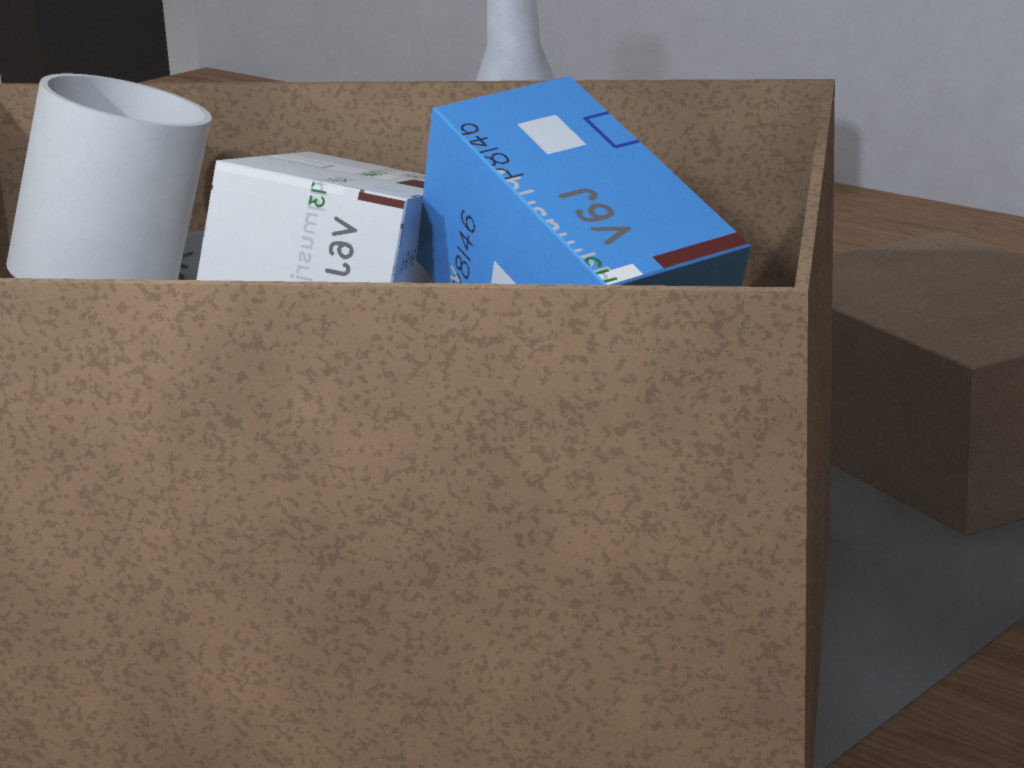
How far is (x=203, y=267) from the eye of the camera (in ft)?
2.641

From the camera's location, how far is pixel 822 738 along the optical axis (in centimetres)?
80.7

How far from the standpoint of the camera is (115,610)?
715 mm

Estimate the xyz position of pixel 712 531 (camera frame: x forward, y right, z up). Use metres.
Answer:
(0.665, 0.065, -0.048)

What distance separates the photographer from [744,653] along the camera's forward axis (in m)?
0.679

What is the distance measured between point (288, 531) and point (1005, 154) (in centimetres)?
90.5

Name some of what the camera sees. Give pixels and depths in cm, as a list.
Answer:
- mug (107, 181): 82.9 cm

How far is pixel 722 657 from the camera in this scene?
681mm

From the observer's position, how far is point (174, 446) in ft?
2.258

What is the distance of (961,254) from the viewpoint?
1.104 meters

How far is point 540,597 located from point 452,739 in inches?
2.56

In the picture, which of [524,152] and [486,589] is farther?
[524,152]

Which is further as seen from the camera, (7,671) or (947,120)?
(947,120)

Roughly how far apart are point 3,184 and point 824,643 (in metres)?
0.445

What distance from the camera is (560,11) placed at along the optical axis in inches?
67.86

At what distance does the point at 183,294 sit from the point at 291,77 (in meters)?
1.360

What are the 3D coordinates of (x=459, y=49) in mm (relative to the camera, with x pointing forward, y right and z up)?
(1822, -47, 296)

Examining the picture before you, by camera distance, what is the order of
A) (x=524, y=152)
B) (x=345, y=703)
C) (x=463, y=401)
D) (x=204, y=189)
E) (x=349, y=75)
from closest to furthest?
1. (x=463, y=401)
2. (x=345, y=703)
3. (x=524, y=152)
4. (x=204, y=189)
5. (x=349, y=75)
